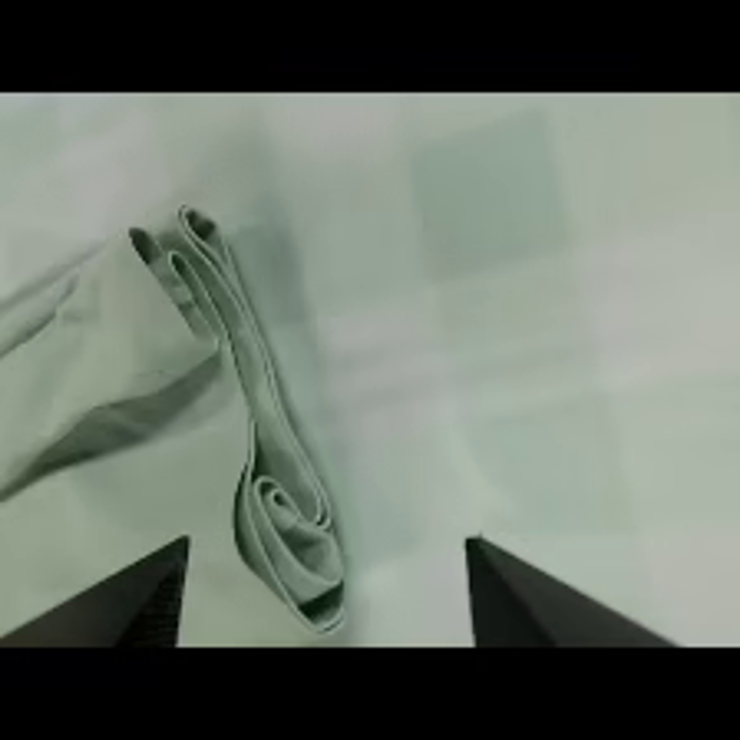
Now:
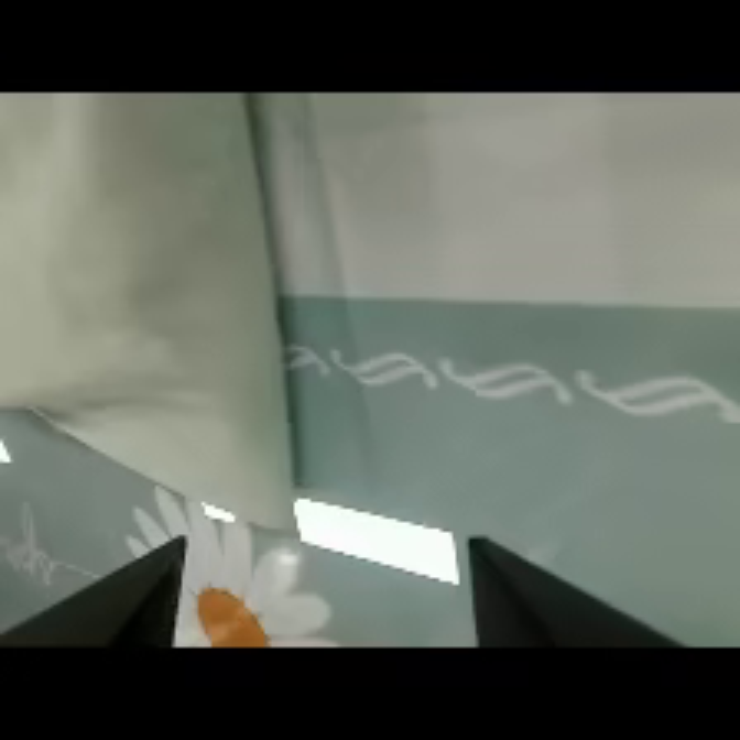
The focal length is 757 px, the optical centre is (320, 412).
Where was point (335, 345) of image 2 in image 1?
out of view
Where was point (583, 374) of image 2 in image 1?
out of view
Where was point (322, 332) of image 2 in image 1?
out of view
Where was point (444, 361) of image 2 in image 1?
out of view
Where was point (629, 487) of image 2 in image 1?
out of view
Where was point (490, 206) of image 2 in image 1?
out of view
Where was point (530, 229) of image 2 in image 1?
out of view
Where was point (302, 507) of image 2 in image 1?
out of view
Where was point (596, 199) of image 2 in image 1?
out of view
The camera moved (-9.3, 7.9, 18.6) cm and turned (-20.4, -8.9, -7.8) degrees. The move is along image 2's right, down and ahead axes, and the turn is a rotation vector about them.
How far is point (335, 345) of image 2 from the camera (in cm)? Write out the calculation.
Match in image 1: out of view, so can't triangulate
Estimated depth ≈ 21.4 cm
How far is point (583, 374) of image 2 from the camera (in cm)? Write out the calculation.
Match in image 1: out of view, so can't triangulate
Estimated depth ≈ 17.2 cm
